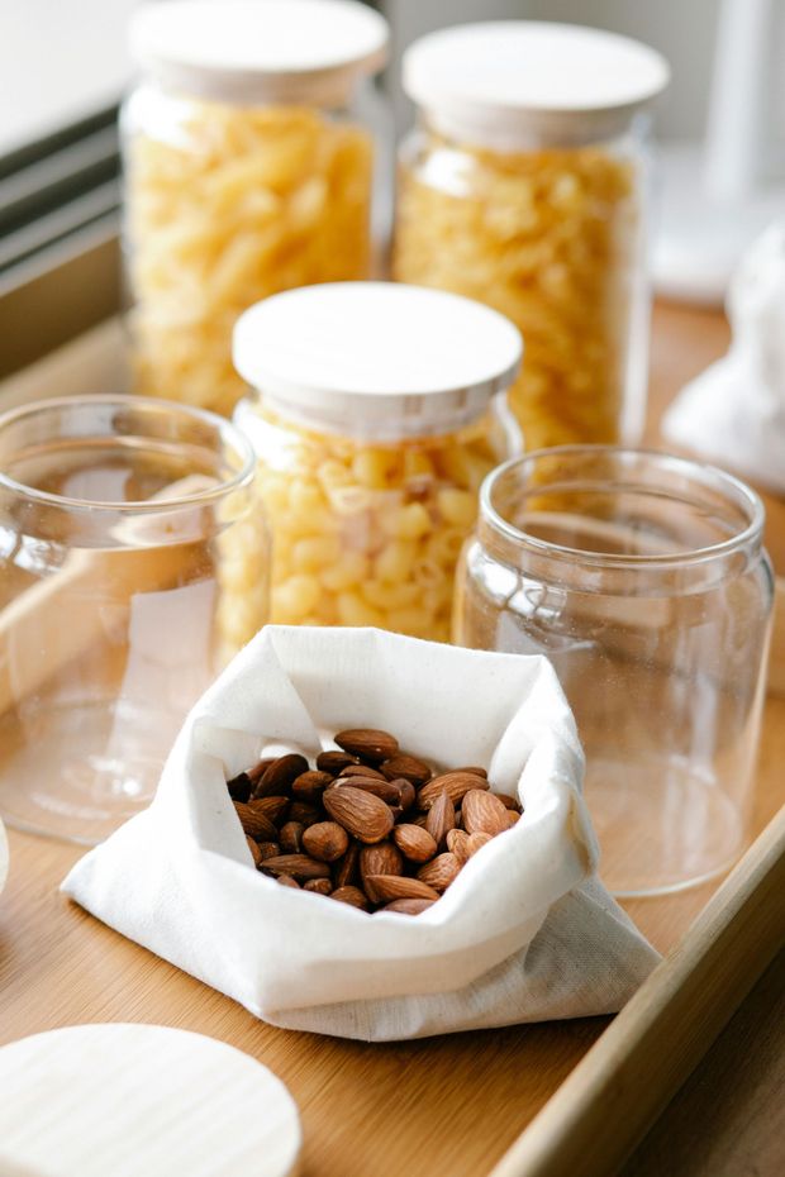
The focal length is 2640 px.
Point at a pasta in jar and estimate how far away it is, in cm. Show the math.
Pixel: (538, 211)
Edge pixels: (489, 25), (591, 439)
Size in the image = √((591 − 489)² + (439 − 25)²) = 426 px
Actual size ≈ 17.2 cm
Distance from the camera = focal length × actual size ÷ size in the image = 2640 × 17.2 ÷ 426 = 106.6 cm
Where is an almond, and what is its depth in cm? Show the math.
Pixel: (400, 887)
Edge pixels: (367, 881), (438, 895)
Size in the image = √((438 − 367)² + (895 − 881)²) = 72 px
Actual size ≈ 2.1 cm
Distance from the camera = focal length × actual size ÷ size in the image = 2640 × 2.1 ÷ 72 = 77.0 cm
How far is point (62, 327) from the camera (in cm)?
121.9
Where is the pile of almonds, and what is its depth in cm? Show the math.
Pixel: (366, 822)
Edge pixels: (237, 811), (513, 824)
Size in the image = √((513 − 237)² + (824 − 811)²) = 276 px
Actual size ≈ 8.3 cm
Distance from the camera = focal length × actual size ÷ size in the image = 2640 × 8.3 ÷ 276 = 79.4 cm
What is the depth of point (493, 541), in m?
0.87
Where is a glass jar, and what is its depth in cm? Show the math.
Pixel: (637, 641)
Edge pixels: (576, 447), (709, 876)
Size in the image = √((709 − 576)² + (876 − 447)²) = 449 px
Actual size ≈ 15.3 cm
Distance from the camera = focal length × actual size ÷ size in the image = 2640 × 15.3 ÷ 449 = 90.0 cm
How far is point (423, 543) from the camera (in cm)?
92.5
